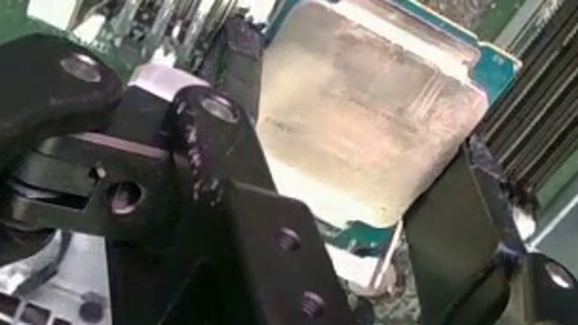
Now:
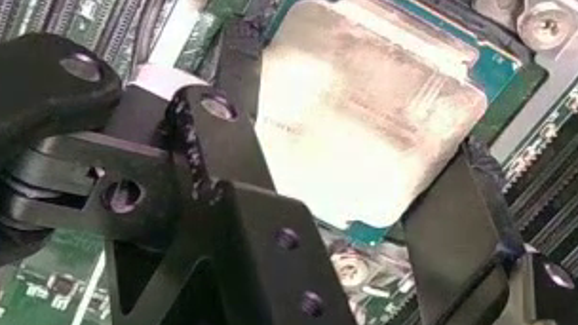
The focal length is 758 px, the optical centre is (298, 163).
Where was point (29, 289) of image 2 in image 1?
hidden
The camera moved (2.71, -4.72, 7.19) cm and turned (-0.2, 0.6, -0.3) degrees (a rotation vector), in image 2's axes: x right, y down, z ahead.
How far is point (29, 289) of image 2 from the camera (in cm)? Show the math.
In image 1: hidden, so can't triangulate
Depth: about 18.7 cm
